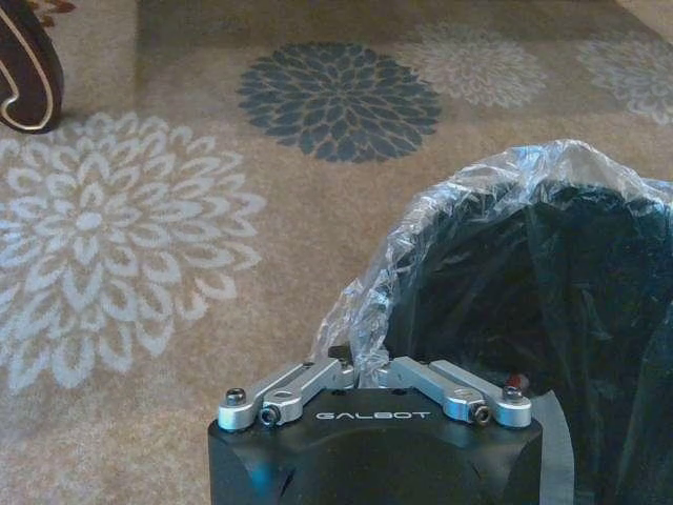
Q1. Which of pixel (x=282, y=322) or pixel (x=134, y=404) is the shorter distance from the camera?
A1. Pixel (x=134, y=404).

Q2. What's the depth of pixel (x=588, y=120) in this frame? I need it in centimetres.
A2. 83.1 centimeters.

Q3. Check whether the distance from the camera to pixel (x=607, y=57) exceeds 40 centimeters. (yes/no)
A3. Yes.

Q4. what depth is pixel (x=194, y=54) at
I need it in centimetres.
A4. 79.8 centimeters.

Q5. Does pixel (x=160, y=183) fall at a range of less than 40 centimeters from the camera? (yes/no)
A5. No.

Q6. Work out how far pixel (x=105, y=60) is from the camera's viewpoint. I need it in centimetres.
A6. 75.2 centimeters.

